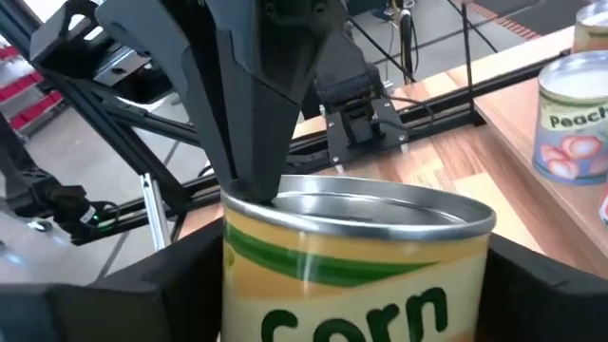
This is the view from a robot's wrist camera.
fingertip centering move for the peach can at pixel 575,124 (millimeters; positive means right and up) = [212, 4]
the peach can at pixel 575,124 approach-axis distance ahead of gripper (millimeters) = 157
